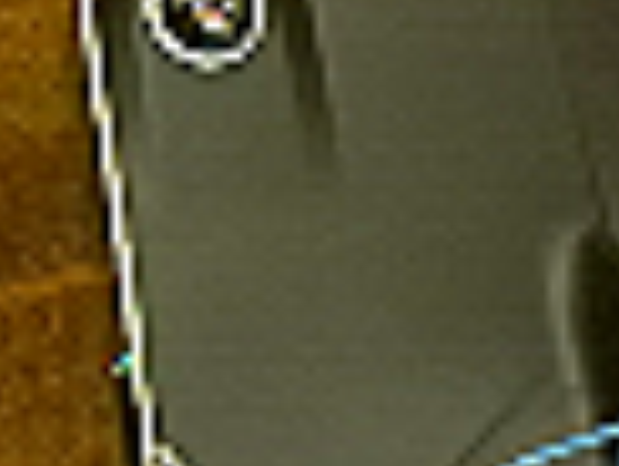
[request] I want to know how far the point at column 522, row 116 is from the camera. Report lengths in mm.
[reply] 445 millimeters
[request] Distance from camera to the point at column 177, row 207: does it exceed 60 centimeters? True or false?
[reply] false
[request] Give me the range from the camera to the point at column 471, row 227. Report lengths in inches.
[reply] 17.0 inches
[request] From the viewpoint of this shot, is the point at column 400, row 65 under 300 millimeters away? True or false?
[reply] false
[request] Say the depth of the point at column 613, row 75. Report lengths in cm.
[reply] 49.8 centimeters
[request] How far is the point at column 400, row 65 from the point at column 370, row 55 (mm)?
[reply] 16 millimeters
